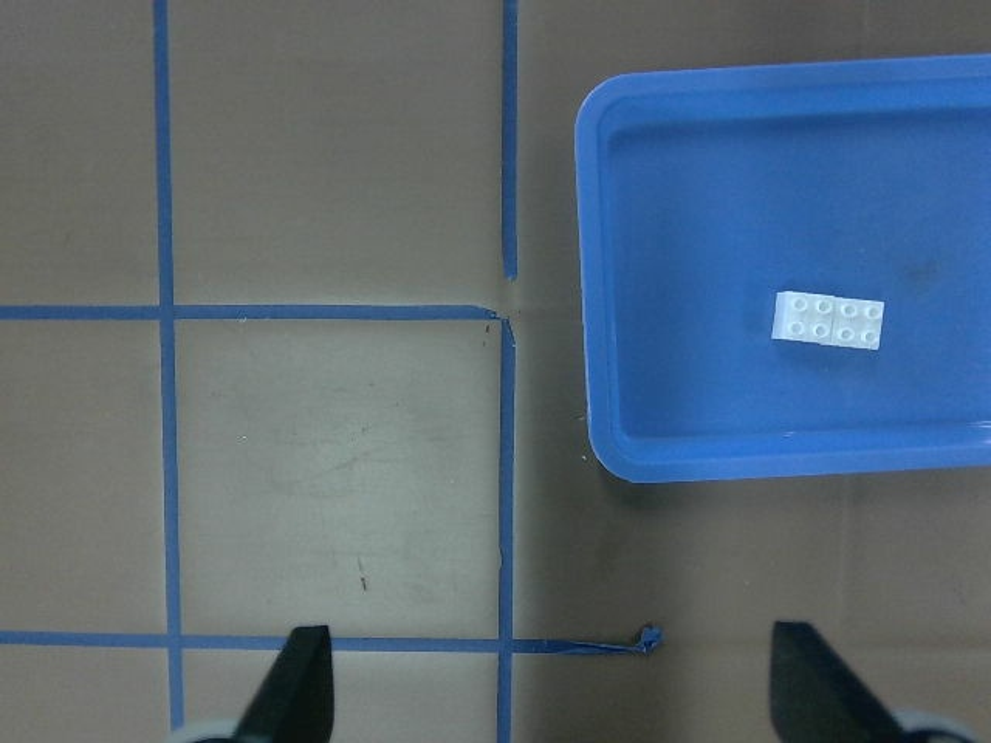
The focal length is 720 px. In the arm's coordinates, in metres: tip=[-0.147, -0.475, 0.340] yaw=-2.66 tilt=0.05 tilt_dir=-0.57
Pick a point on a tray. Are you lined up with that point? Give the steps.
Tray: at (737, 186)
Going straight down, the gripper lands at: (528, 422)
Error right in the picture ~ 0.144 m
Error up in the picture ~ 0.162 m
Picture right, in the arm's axes = (cos(yaw), sin(yaw)) = (cos(-2.66), sin(-2.66)) = (-0.886, -0.463)
Picture up, in the arm's axes = (-sin(yaw), cos(yaw)) = (0.463, -0.886)
Move = error right * picture right + error up * picture up = 0.144 * (-0.886, -0.463) + 0.162 * (0.463, -0.886) = (-0.053, -0.210) m
Target = tip + move = (-0.147, -0.475) + (-0.053, -0.210) = (-0.200, -0.685) m
Distance to move = sqrt((-0.053)**2 + (-0.210)**2) = 0.217 m
Lined up (within 0.02 m)? 0.217 >= 0.02, so no
